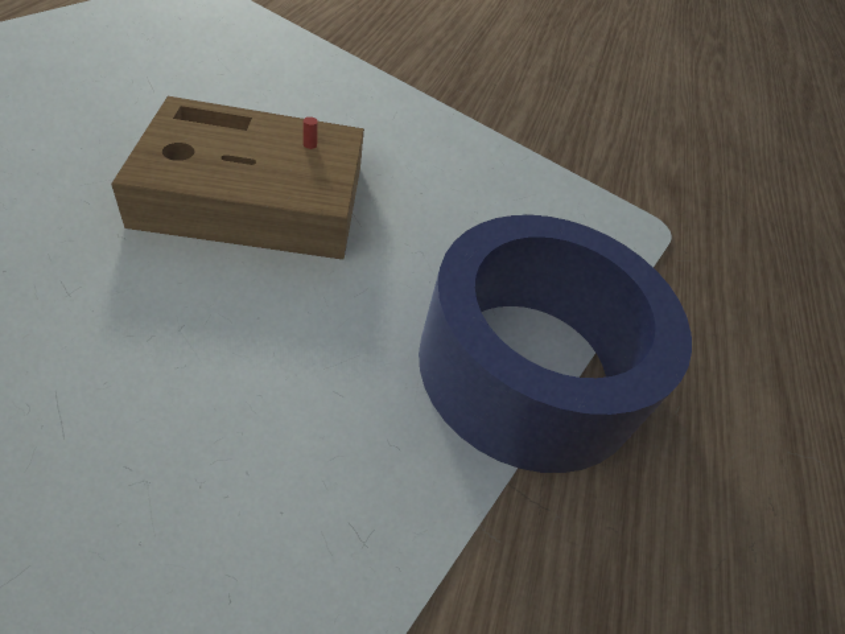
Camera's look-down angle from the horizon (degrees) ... 49 degrees
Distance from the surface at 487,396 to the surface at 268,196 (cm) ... 14.6 cm
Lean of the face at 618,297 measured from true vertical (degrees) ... 0 degrees
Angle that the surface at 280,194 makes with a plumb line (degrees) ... 90 degrees
